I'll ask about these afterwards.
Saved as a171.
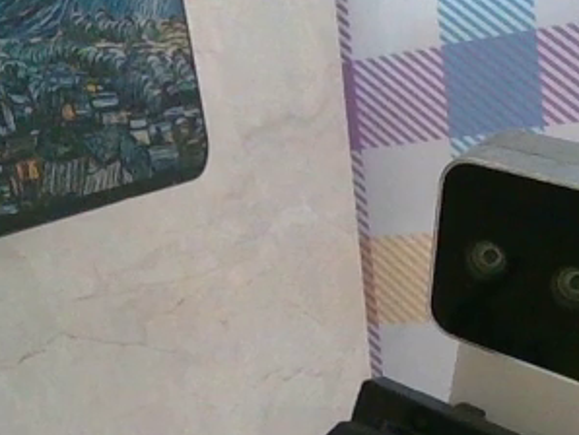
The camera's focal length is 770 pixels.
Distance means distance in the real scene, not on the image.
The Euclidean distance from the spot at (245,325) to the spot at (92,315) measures 15.1 centimetres.
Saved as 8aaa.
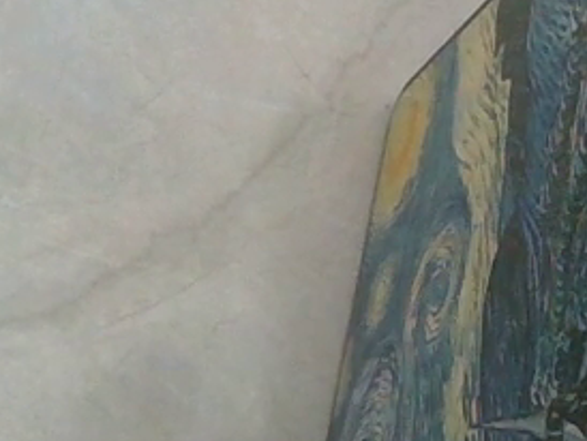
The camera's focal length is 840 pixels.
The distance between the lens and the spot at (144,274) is 25.5 centimetres.
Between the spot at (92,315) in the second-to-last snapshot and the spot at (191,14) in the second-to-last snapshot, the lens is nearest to the spot at (92,315) in the second-to-last snapshot.
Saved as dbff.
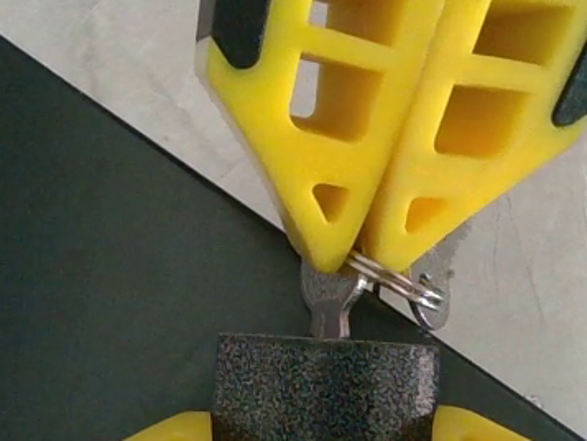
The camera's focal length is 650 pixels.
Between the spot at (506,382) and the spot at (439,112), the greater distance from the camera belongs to the spot at (506,382).
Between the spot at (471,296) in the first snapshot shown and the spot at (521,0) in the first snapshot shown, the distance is 61.0 centimetres.
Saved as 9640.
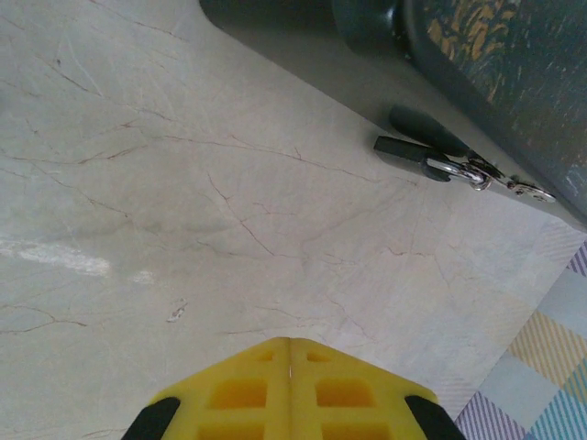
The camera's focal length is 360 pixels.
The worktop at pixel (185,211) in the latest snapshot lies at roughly 14.6 centimetres from the camera.
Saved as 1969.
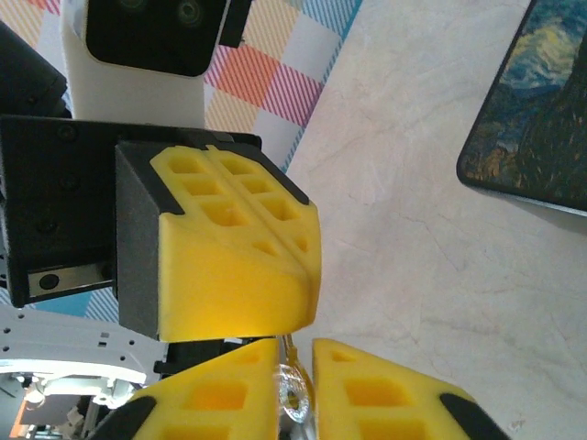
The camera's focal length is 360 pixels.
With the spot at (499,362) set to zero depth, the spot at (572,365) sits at -3.4 centimetres.
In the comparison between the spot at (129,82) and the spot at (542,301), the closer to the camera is the spot at (129,82).
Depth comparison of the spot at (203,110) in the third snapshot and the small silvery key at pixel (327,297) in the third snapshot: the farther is the spot at (203,110) in the third snapshot.
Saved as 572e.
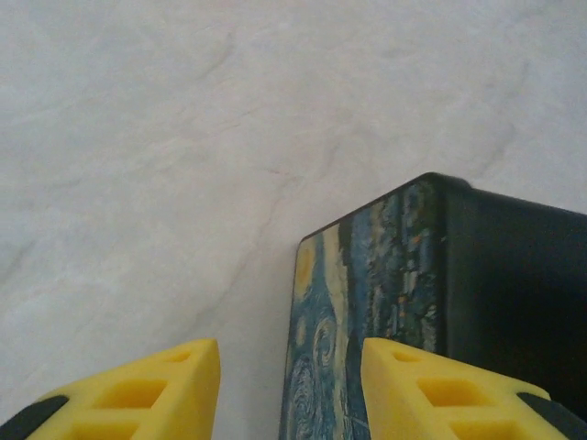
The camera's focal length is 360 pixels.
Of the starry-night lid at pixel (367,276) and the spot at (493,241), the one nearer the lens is the spot at (493,241).
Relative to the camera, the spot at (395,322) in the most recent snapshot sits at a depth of 14.8 centimetres.
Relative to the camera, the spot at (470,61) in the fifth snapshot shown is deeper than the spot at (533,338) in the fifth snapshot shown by 11.1 centimetres.
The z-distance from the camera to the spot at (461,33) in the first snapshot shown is 72.3 centimetres.
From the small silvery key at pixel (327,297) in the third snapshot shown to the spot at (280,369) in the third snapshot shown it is 1.4 centimetres.
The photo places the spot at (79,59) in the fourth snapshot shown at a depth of 10.4 centimetres.
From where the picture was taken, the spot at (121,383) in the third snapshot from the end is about 16.6 centimetres away.
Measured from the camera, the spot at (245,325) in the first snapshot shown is 48.1 centimetres away.
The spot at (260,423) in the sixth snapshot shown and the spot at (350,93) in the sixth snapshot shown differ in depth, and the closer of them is the spot at (260,423) in the sixth snapshot shown.
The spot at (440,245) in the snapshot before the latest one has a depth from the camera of 29.7 centimetres.
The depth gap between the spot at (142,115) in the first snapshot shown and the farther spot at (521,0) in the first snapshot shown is 45.2 centimetres.
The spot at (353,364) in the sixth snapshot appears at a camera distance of 17.4 centimetres.
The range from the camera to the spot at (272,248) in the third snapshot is 10.5 centimetres.
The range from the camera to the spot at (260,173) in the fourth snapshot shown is 15.8 centimetres.
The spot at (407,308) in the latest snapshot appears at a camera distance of 14.3 centimetres.
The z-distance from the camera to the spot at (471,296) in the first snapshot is 15.5 centimetres.
